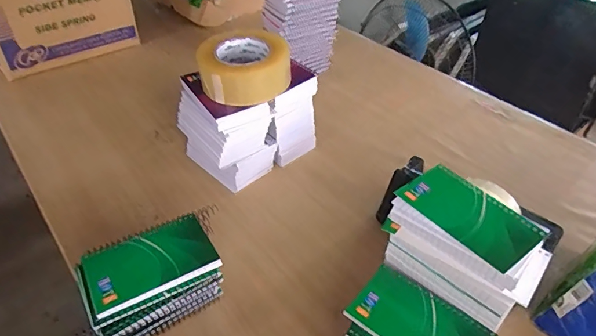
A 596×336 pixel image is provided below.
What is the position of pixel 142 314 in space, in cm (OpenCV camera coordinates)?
(-15.9, 14.9, 42.4)

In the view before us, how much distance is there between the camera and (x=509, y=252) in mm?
400

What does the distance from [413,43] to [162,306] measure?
1.169 m

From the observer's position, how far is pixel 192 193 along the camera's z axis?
677 mm

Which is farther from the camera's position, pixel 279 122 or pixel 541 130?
pixel 541 130

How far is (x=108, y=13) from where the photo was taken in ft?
3.240

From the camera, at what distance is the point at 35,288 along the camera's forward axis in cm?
174.9

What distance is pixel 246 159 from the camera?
64.6 cm

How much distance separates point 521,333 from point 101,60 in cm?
103.9

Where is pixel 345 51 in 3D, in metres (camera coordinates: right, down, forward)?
(0.121, -0.296, 1.060)

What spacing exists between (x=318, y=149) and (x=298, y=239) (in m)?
0.202

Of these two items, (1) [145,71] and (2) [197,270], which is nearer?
(2) [197,270]

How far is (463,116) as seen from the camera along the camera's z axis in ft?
2.775

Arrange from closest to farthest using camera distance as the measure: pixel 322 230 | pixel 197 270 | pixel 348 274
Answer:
pixel 197 270 → pixel 348 274 → pixel 322 230

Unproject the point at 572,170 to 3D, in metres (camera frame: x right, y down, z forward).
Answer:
(0.487, 0.004, 0.761)

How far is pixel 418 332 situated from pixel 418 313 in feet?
0.075

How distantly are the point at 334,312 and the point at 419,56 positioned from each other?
1.046m

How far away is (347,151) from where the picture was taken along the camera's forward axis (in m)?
0.735

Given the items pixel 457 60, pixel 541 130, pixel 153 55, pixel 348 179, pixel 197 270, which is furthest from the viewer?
pixel 457 60

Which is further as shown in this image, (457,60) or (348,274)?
(457,60)

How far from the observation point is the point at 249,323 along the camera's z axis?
48.8cm

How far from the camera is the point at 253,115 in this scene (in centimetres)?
59.4

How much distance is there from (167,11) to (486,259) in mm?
1099
